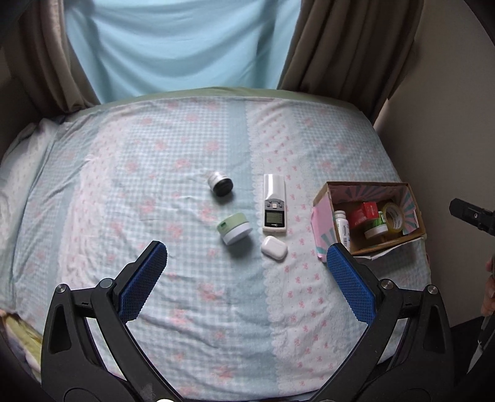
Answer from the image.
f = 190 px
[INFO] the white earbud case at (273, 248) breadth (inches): 1.9
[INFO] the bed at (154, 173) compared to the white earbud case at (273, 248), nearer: white earbud case
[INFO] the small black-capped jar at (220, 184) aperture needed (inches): 2.1
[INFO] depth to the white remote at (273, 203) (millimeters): 490
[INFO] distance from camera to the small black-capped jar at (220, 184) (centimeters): 47.3
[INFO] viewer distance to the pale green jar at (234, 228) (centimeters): 40.1
